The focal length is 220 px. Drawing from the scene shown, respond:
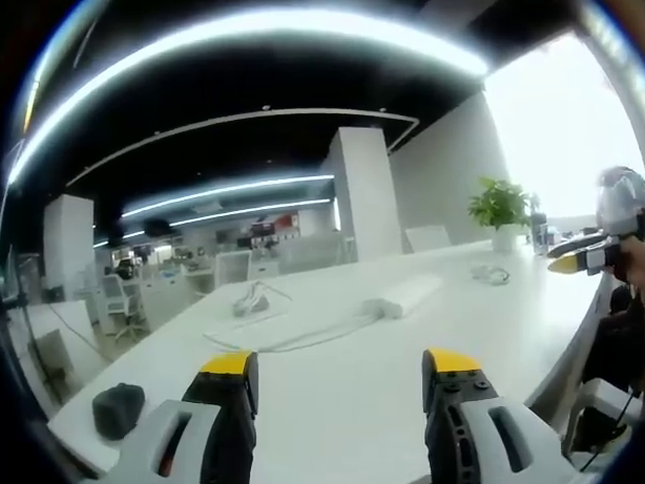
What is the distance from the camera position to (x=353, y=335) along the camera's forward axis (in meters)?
0.32

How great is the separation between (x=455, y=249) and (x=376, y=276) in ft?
2.52

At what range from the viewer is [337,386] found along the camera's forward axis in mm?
196

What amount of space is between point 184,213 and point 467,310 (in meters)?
5.29

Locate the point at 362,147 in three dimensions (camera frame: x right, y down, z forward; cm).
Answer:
(51.0, -123.3, 267.9)

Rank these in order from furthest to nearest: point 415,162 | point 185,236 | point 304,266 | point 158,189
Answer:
point 185,236, point 158,189, point 415,162, point 304,266

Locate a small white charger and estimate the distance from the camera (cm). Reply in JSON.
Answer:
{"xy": [252, 299], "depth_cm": 53.9}

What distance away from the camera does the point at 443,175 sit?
94.72 inches

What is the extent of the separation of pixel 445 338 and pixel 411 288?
18.2cm

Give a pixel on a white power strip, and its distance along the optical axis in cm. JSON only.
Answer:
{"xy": [404, 295], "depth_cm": 38.9}

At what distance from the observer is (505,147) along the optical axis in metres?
1.46

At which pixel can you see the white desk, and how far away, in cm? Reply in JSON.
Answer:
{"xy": [336, 397], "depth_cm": 17.9}

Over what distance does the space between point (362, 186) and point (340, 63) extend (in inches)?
59.87

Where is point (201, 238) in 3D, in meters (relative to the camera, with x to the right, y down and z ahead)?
(-2.674, -0.090, 4.383)

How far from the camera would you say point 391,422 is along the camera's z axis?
0.13m

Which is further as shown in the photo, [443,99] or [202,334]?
[443,99]

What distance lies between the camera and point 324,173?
4066 millimetres

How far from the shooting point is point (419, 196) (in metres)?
2.96

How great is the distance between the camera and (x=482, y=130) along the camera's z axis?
1660 mm

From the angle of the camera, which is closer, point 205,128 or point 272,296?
point 272,296
